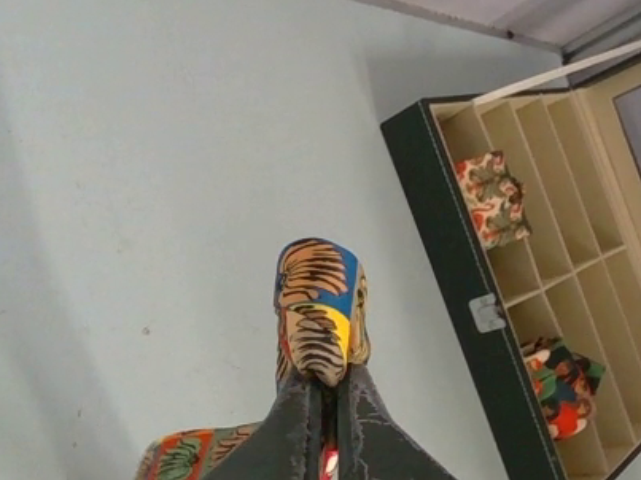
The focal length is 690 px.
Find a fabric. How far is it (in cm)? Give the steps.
Position in the image: (565, 372)
Edges: (555, 338), (585, 427)
Size in the image = sqrt((585 - 555)^2 + (427 - 338)^2) = 94 px
True size ≈ 6.9 cm
Distance = focal length * true size / size in the image = 690 * 6.9 / 94 = 50.6 cm
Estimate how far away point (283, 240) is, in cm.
45.3
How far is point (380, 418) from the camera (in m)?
0.11
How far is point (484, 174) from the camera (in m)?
0.51
